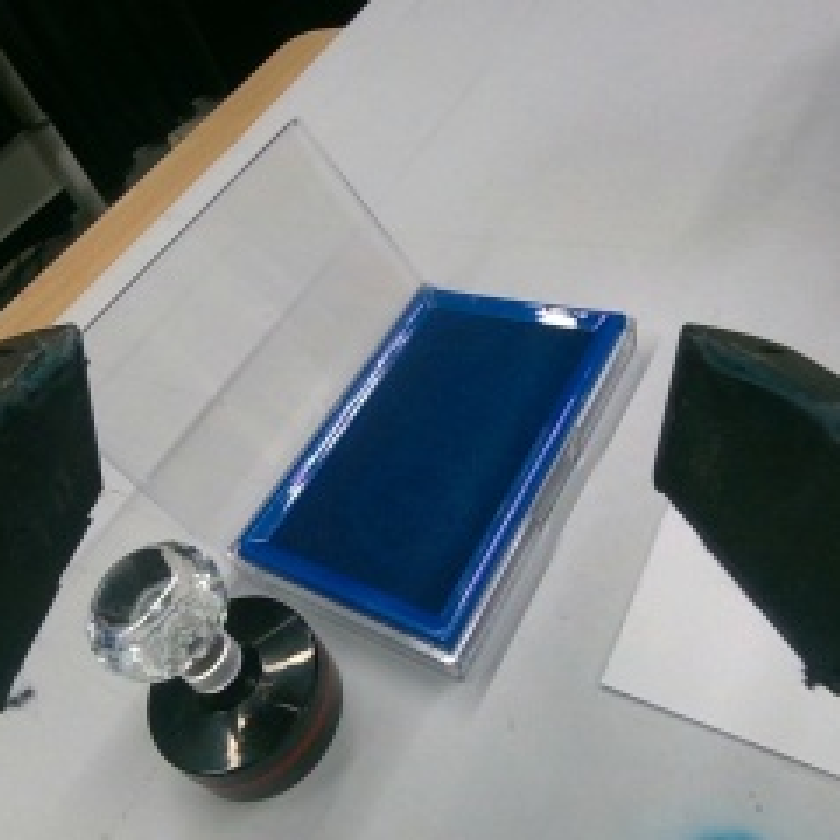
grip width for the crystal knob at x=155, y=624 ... 1.2 inches
